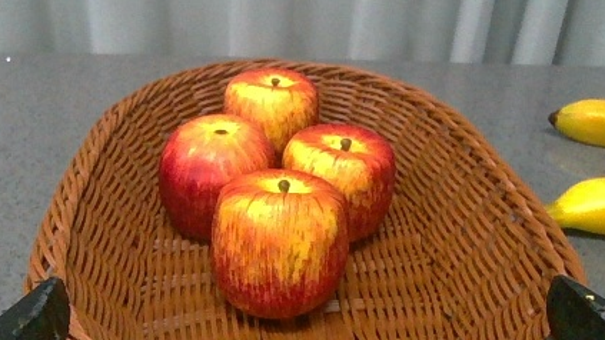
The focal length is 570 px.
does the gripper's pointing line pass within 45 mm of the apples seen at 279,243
No
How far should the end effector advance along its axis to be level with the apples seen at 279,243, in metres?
The apples seen at 279,243 is 0.124 m ahead.
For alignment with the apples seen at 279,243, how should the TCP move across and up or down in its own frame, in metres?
Move 0.006 m right and 0.086 m down.
